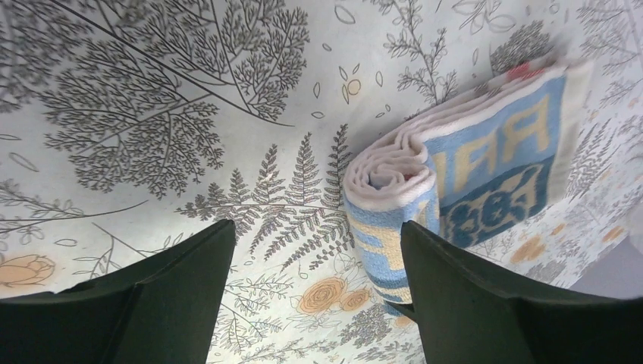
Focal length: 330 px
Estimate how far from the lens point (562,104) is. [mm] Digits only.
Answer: 212
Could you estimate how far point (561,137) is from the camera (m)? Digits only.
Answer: 0.234
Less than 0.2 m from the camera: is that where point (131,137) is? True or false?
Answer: true
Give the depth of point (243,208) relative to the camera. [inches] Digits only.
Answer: 6.5
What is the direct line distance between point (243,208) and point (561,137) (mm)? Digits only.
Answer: 228
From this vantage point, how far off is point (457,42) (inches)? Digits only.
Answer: 6.5
